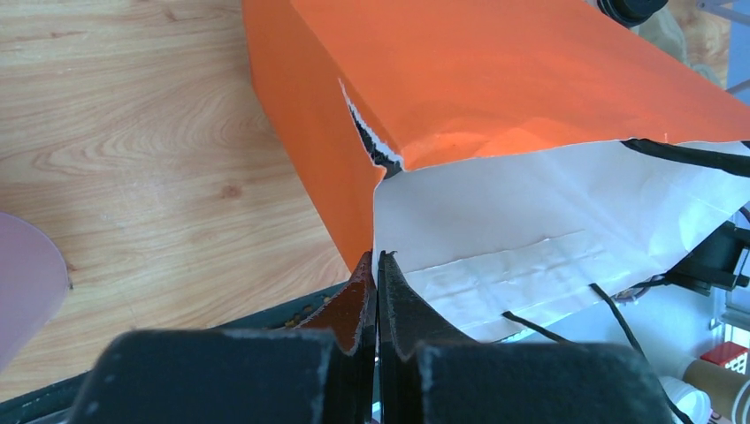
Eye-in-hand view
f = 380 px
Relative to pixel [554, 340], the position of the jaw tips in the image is higher.
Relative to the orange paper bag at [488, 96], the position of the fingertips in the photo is lower.
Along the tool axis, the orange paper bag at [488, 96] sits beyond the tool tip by 2 centimetres.
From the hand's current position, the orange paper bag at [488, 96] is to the right.
